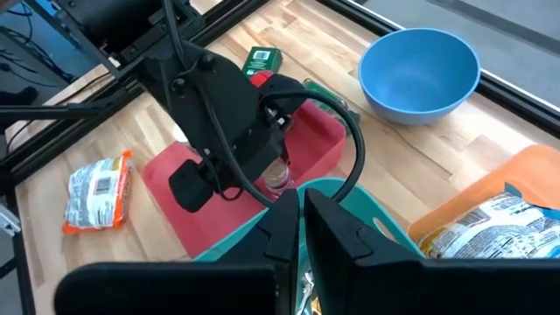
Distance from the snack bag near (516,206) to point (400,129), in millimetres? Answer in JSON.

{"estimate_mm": 170}

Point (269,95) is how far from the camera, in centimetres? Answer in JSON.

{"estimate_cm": 28.3}

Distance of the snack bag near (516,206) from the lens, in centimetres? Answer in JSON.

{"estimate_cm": 29.8}

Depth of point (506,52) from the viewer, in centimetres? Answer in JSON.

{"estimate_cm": 138.3}

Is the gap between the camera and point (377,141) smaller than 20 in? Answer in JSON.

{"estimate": true}

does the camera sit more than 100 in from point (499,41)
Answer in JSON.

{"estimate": false}

